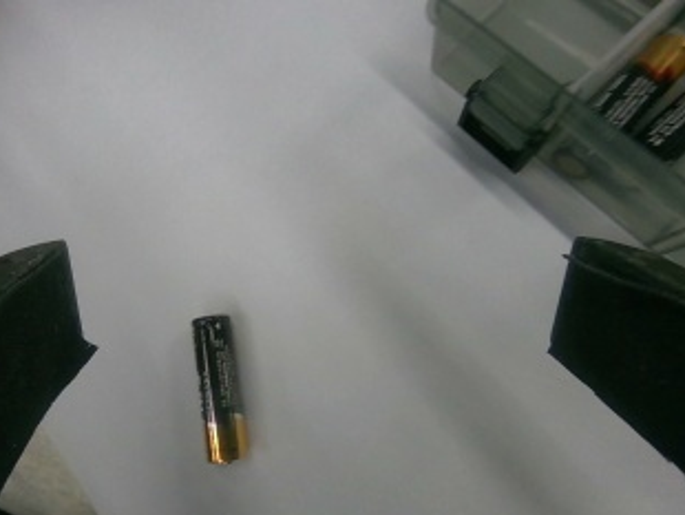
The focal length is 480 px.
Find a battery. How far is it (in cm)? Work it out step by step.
Pixel: (217, 368)
Edges: (210, 316), (229, 460)
Span in pixels = sqrt((229 - 210)^2 + (460 - 316)^2) = 145 px
Real span: about 4.8 cm
Depth = focal length * real span / span in pixels = 480 * 4.8 / 145 = 15.9 cm
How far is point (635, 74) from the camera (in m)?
0.150
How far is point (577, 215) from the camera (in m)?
0.158
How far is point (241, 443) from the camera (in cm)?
16.1
